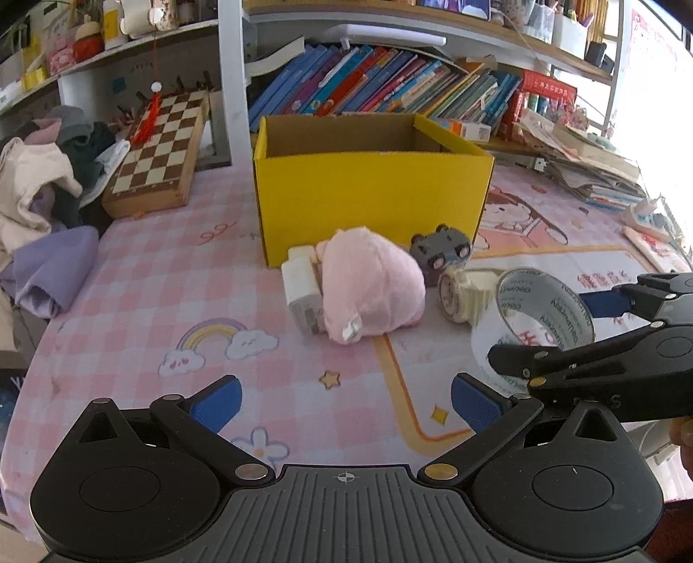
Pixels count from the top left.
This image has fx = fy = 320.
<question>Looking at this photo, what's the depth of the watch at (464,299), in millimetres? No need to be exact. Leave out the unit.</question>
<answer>252</answer>
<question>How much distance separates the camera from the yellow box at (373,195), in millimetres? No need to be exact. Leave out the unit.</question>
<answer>291</answer>
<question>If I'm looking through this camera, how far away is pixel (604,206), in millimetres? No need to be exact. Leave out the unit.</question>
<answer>538</answer>
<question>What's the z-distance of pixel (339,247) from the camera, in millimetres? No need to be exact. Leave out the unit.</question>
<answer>248</answer>
